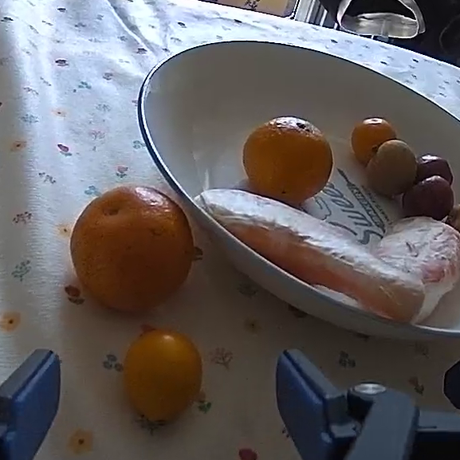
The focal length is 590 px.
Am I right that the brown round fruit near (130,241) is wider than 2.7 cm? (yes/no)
yes
